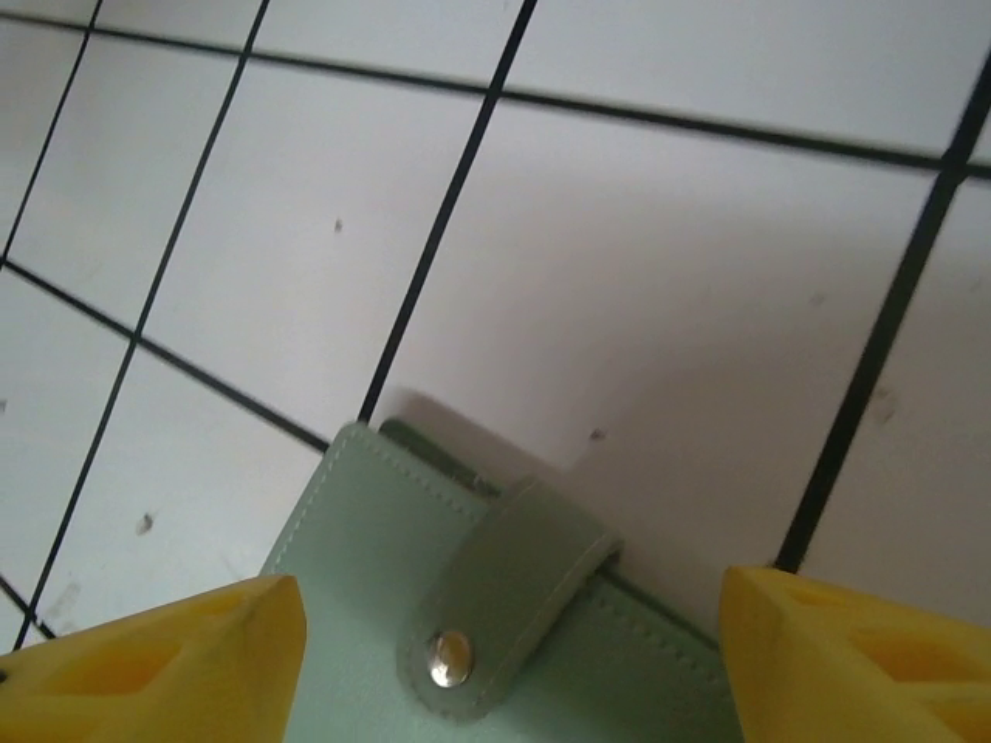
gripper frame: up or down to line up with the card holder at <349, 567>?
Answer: Down.
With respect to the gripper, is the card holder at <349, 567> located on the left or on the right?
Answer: Left.
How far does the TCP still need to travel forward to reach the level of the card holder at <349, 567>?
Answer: About 32 millimetres.
